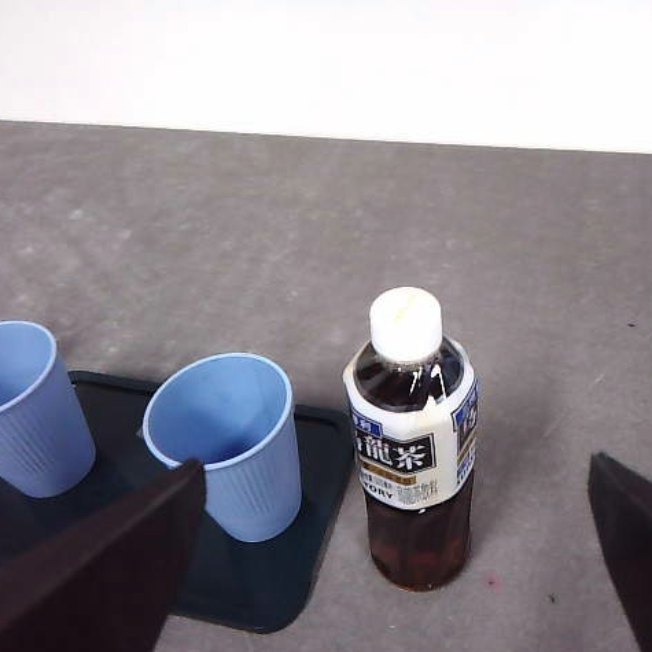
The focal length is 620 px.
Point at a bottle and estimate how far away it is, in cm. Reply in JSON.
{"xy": [411, 383], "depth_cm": 26.4}
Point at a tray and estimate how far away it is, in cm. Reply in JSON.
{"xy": [250, 586], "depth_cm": 37.9}
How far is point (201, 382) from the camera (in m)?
0.381
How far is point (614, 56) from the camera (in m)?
0.644
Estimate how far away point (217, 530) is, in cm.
40.6
